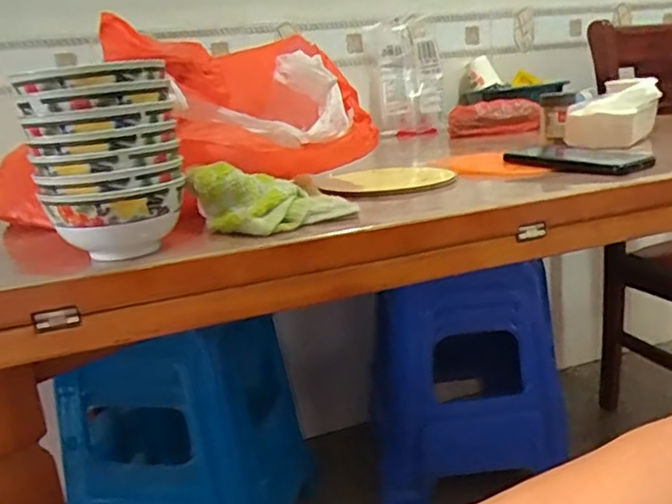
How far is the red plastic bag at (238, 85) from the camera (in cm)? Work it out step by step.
Opposite edges: (105, 59), (356, 90)
Actual span: about 24.8 cm
Span in pixels = sqrt((356 - 105)^2 + (90 - 59)^2) = 253 px
Focal length: about 600 px
Depth = focal length * actual span / span in pixels = 600 * 24.8 / 253 = 58.8 cm
